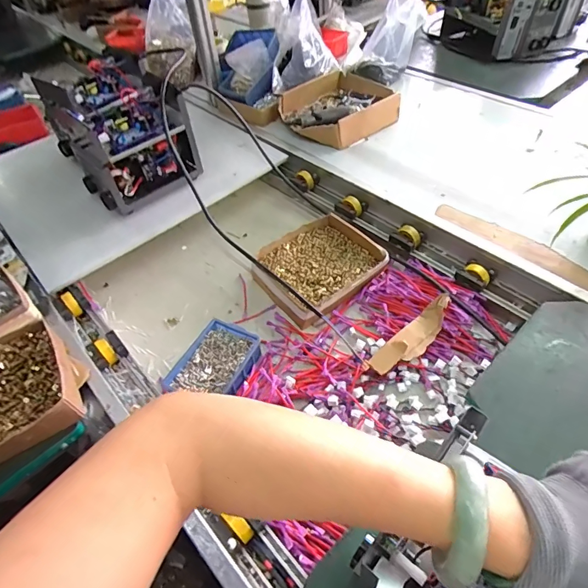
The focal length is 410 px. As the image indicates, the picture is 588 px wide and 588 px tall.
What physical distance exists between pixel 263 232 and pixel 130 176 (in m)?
0.324

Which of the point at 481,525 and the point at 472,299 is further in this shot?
the point at 472,299

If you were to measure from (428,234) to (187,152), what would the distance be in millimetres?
527

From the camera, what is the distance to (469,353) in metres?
0.681

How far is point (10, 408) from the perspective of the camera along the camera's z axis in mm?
579

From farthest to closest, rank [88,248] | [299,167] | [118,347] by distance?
[299,167], [88,248], [118,347]

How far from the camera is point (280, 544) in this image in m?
0.503

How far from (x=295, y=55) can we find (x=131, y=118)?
463 mm

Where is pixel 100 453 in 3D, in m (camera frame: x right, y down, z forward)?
(-0.109, 0.090, 0.233)

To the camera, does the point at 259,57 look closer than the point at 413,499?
No

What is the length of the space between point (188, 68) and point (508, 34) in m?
0.907

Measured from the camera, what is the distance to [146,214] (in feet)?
2.938

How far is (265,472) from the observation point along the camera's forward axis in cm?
23.5

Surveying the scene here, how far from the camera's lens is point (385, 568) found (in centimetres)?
32.8

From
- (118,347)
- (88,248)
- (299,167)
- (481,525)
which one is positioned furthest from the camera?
(299,167)

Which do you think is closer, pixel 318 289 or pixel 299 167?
pixel 318 289

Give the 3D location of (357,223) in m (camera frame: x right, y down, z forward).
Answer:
(0.134, -0.149, 0.875)

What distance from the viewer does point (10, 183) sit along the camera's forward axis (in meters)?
1.074

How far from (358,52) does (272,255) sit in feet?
2.527

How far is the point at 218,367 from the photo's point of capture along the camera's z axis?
67.8 cm

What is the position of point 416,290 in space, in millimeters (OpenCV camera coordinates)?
(217, -6, 736)

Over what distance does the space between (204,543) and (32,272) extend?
617 millimetres

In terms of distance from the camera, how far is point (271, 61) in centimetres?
106.3
